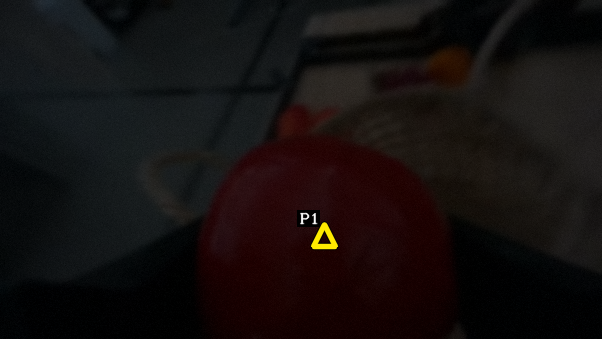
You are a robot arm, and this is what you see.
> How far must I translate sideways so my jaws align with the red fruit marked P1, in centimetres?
left: 0.5
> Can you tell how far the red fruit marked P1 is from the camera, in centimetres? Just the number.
6.9
